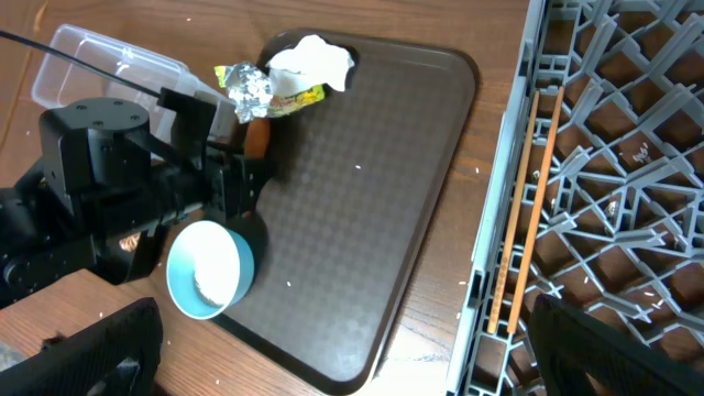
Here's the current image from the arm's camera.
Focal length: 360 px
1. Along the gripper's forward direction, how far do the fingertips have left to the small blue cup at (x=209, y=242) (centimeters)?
About 33.2cm.
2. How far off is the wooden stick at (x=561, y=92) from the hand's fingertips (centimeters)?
About 34.7cm.
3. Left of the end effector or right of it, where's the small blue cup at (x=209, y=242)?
Left.
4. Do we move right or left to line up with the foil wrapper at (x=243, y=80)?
Left.
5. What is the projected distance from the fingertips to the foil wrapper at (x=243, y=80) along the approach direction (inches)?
About 16.6in.
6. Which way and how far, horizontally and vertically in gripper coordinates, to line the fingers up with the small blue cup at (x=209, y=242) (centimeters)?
Left 18.7cm and down 18.1cm.
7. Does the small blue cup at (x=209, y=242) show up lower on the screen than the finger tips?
No.
